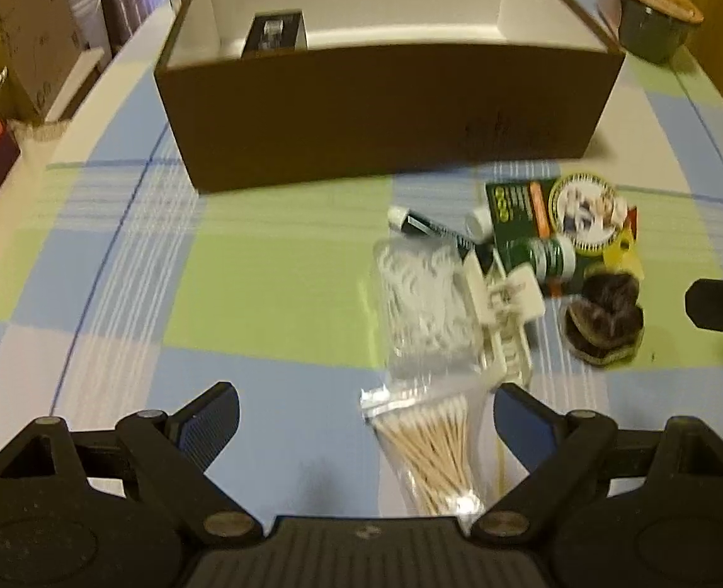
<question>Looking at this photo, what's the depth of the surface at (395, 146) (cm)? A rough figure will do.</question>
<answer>Approximately 34 cm.</answer>
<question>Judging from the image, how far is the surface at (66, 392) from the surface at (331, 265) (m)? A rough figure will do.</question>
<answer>Approximately 0.20 m.</answer>
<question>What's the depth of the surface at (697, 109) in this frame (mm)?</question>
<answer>It's 422 mm away.</answer>
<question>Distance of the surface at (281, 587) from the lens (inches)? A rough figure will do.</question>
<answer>The surface at (281, 587) sits about 2 in away.</answer>
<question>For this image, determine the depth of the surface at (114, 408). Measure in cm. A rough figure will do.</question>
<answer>It's about 26 cm away.</answer>
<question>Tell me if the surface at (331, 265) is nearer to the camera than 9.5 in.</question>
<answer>nope</answer>
